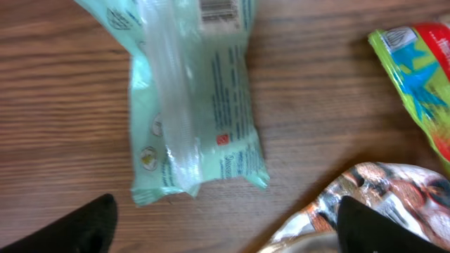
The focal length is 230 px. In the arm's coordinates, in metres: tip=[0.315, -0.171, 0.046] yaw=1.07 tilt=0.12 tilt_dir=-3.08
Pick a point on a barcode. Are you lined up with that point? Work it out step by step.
Barcode: pixel (219, 14)
Going straight down, the gripper lands at: (226, 183)
Offset right in the image ≈ -0.003 m
Offset up in the image ≈ 0.075 m
Image right, in the arm's axes = (cos(yaw), sin(yaw)) = (cos(1.07), sin(1.07)) = (0.480, 0.877)
Image up, in the arm's axes = (-sin(yaw), cos(yaw)) = (-0.877, 0.480)
Move = offset right * image right + offset up * image up = -0.003 * (0.480, 0.877) + 0.075 * (-0.877, 0.480) = (-0.067, 0.033) m
Target = tip + move = (0.315, -0.171) + (-0.067, 0.033) = (0.248, -0.138) m
Distance to move = sqrt((-0.067)^2 + 0.033^2) = 0.075 m
Lined up (within 0.02 m)? 0.075 >= 0.02, so no
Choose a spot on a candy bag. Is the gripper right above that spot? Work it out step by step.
Candy bag: pixel (183, 37)
Going straight down, the gripper lands at: (226, 183)
Offset right in the image ≈ -0.017 m
Offset up in the image ≈ 0.066 m
Image right, in the arm's axes = (cos(yaw), sin(yaw)) = (cos(1.07), sin(1.07)) = (0.480, 0.877)
Image up, in the arm's axes = (-sin(yaw), cos(yaw)) = (-0.877, 0.480)
Move = offset right * image right + offset up * image up = -0.017 * (0.480, 0.877) + 0.066 * (-0.877, 0.480) = (-0.066, 0.017) m
Target = tip + move = (0.315, -0.171) + (-0.066, 0.017) = (0.249, -0.154) m
Distance to move = sqrt((-0.066)^2 + 0.017^2) = 0.068 m
Lined up (within 0.02 m)? 0.068 >= 0.02, so no
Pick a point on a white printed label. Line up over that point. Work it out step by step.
White printed label: pixel (401, 36)
Going straight down, the gripper lands at: (226, 183)
Offset right in the image ≈ 0.077 m
Offset up in the image ≈ 0.070 m
Image right, in the arm's axes = (cos(yaw), sin(yaw)) = (cos(1.07), sin(1.07)) = (0.480, 0.877)
Image up, in the arm's axes = (-sin(yaw), cos(yaw)) = (-0.877, 0.480)
Move = offset right * image right + offset up * image up = 0.077 * (0.480, 0.877) + 0.070 * (-0.877, 0.480) = (-0.024, 0.101) m
Target = tip + move = (0.315, -0.171) + (-0.024, 0.101) = (0.291, -0.070) m
Distance to move = sqrt((-0.024)^2 + 0.101^2) = 0.104 m
Lined up before the move (within 0.02 m)? 0.104 >= 0.02, so no
